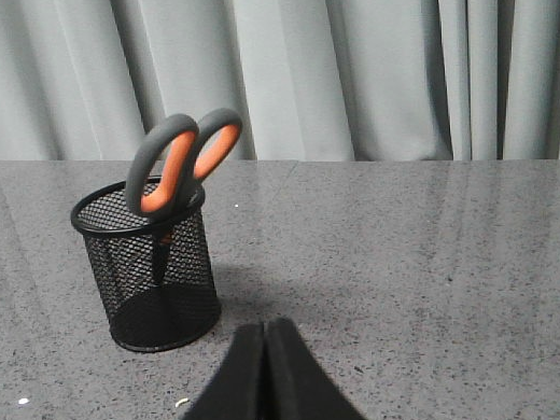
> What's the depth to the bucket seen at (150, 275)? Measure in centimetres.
34.2 cm
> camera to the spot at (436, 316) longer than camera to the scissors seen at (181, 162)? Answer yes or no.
yes
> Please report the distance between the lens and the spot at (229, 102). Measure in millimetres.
696 mm
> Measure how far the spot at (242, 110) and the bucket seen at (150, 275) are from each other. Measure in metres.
0.405 m
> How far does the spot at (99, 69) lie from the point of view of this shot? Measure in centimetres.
69.0 cm
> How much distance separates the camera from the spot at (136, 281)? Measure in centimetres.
34.2 cm
